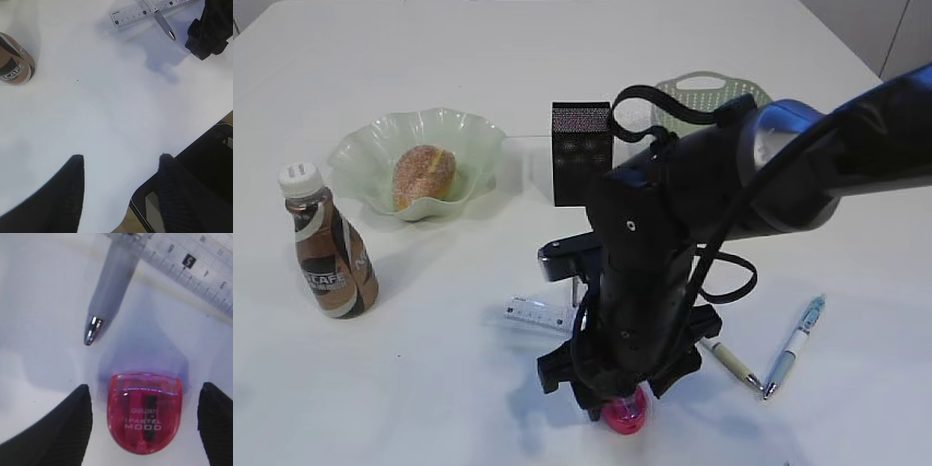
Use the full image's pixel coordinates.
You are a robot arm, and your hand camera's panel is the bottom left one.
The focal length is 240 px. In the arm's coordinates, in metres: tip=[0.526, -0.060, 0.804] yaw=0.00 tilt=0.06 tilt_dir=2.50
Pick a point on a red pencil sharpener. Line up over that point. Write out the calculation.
Red pencil sharpener: at (144, 411)
Going straight down, the gripper lands at: (143, 390)
Error right in the image ~ 0.001 m
Error up in the image ~ -0.006 m
Image right, in the arm's axes = (cos(yaw), sin(yaw)) = (cos(0.00), sin(0.00)) = (1.000, 0.000)
Image up, in the arm's axes = (-sin(yaw), cos(yaw)) = (0.000, 1.000)
Move = error right * image right + error up * image up = 0.001 * (1.000, 0.000) + (-0.006) * (0.000, 1.000) = (0.001, -0.006) m
New position = tip + move = (0.526, -0.060) + (0.001, -0.006) = (0.527, -0.066) m
Length of the move = sqrt(0.001**2 + (-0.006)**2) = 0.006 m
Already lined up (within 0.02 m)? 0.006 < 0.02, so yes
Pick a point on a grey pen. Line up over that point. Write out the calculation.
Grey pen: at (111, 286)
Going straight down, the gripper lands at: (143, 390)
Error right in the image ~ -0.015 m
Error up in the image ~ 0.051 m
Image right, in the arm's axes = (cos(yaw), sin(yaw)) = (cos(0.00), sin(0.00)) = (1.000, 0.000)
Image up, in the arm's axes = (-sin(yaw), cos(yaw)) = (0.000, 1.000)
Move = error right * image right + error up * image up = -0.015 * (1.000, 0.000) + 0.051 * (0.000, 1.000) = (-0.015, 0.051) m
New position = tip + move = (0.526, -0.060) + (-0.015, 0.051) = (0.511, -0.009) m
Length of the move = sqrt((-0.015)**2 + 0.051**2) = 0.053 m
Already lined up (within 0.02 m)? 0.053 >= 0.02, so no
